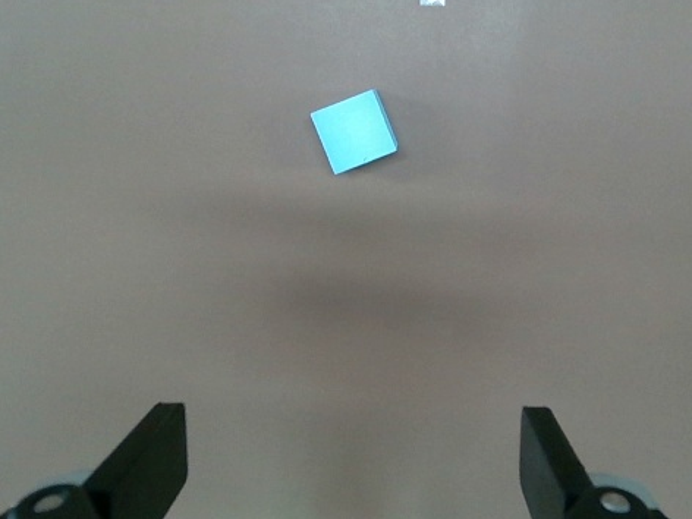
[request] what's the forward distance to the blue block located at x=355, y=134 from the fingertips along the gripper's pointing direction
In inches, please. Leave out the unit.
[reply] 14.5
[request] Give the vertical distance between the gripper's pointing direction and the blue block located at x=355, y=134 in the hand-mounted camera view. In inches, please. Leave out the unit. Positive means down.
[reply] -3.7
[request] Based on this wrist cam shot, is the blue block located at x=355, y=134 left of where the TCP is now?
[reply] Yes
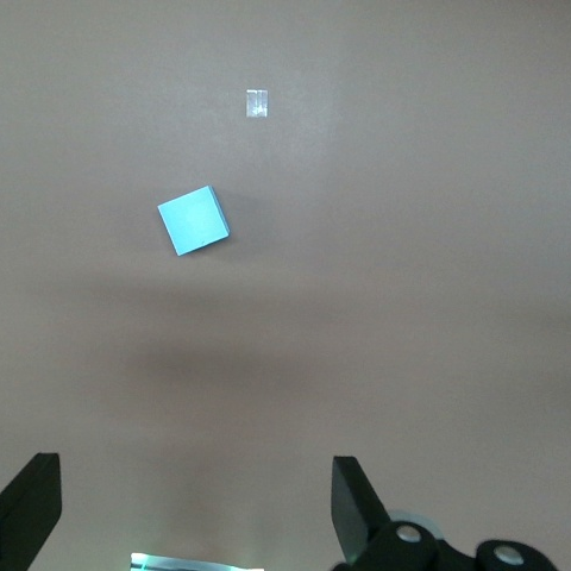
[request] what's the forward distance to the blue block located at x=193, y=217 from the fingertips along the gripper's pointing direction
In inches, please. Leave out the unit.
[reply] 14.4
[request] Give the vertical distance between the gripper's pointing direction and the blue block located at x=193, y=217 in the hand-mounted camera view. In inches, please. Leave out the unit. Positive means down.
[reply] -4.5
[request] Based on this wrist cam shot, is the blue block located at x=193, y=217 left of where the TCP is now?
[reply] Yes
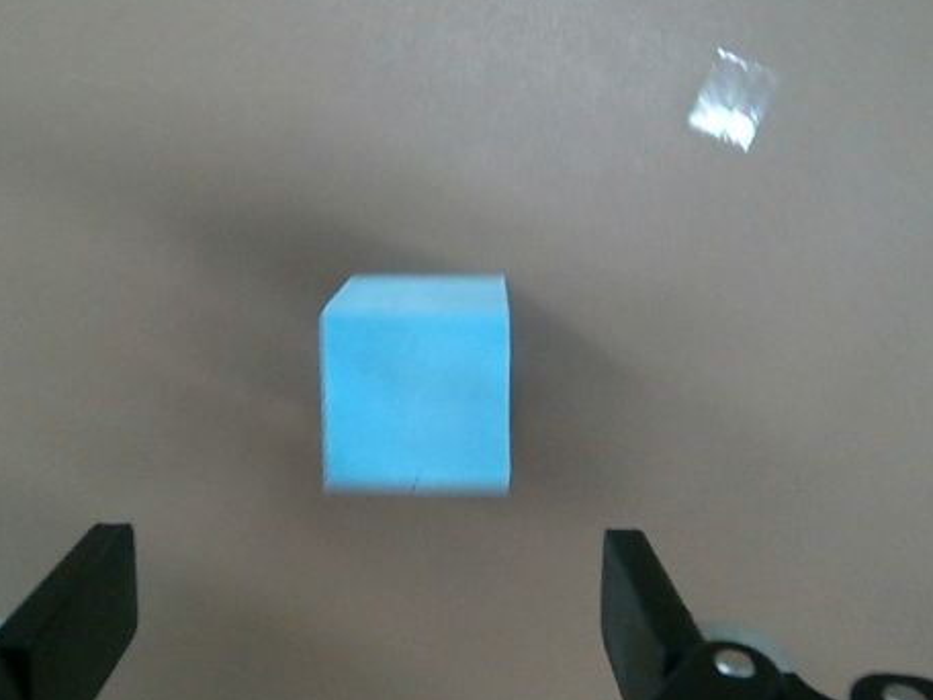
[request] what's the forward distance to the blue block located at x=412, y=346 from the fingertips along the gripper's pointing direction
In inches, please. Leave out the unit.
[reply] 3.9
[request] Give the vertical distance between the gripper's pointing direction and the blue block located at x=412, y=346 in the hand-mounted camera view. In inches, please. Leave out the unit. Count down as positive.
[reply] -0.8
